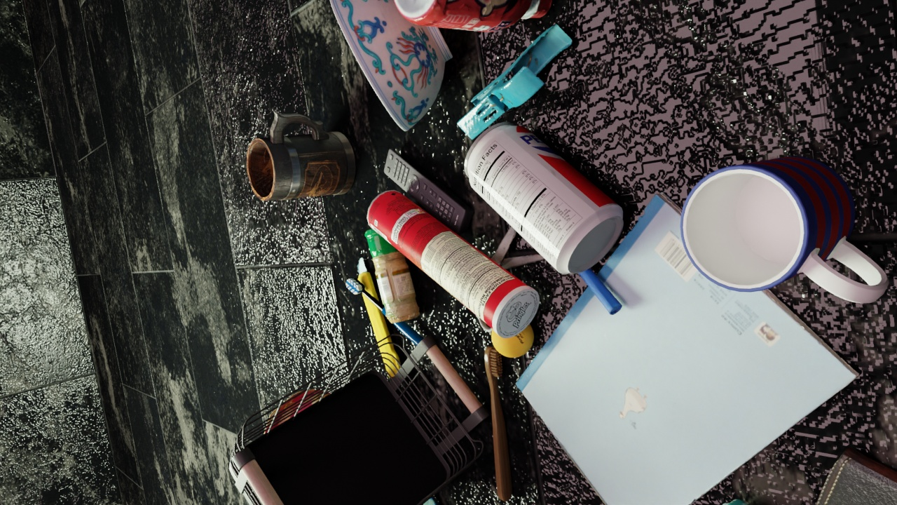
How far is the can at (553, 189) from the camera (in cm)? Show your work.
Edges: (478, 135), (604, 256)
Physical size across the line of sight ≈ 14.5 cm
Size in the image = √((604 - 478)² + (256 - 135)²) = 175 px
Focal length ≈ 640 px
Distance = focal length × physical size / size in the image = 640 × 14.5 / 175 = 53.0 cm
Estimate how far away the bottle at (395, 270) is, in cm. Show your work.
Edges: (371, 229), (395, 323)
Physical size across the line of sight ≈ 11.2 cm
Size in the image = √((395 - 371)² + (323 - 229)²) = 97 px
Distance = focal length × physical size / size in the image = 640 × 11.2 / 97 = 73.9 cm
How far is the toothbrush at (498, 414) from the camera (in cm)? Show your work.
Edges: (491, 346), (504, 501)
Physical size across the line of sight ≈ 16.1 cm
Size in the image = √((504 - 491)² + (501 - 346)²) = 156 px
Distance = focal length × physical size / size in the image = 640 × 16.1 / 156 = 66.1 cm
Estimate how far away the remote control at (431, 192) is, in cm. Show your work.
Edges: (385, 161), (467, 227)
Physical size across the line of sight ≈ 11.3 cm
Size in the image = √((467 - 385)² + (227 - 161)²) = 105 px
Distance = focal length × physical size / size in the image = 640 × 11.3 / 105 = 68.9 cm
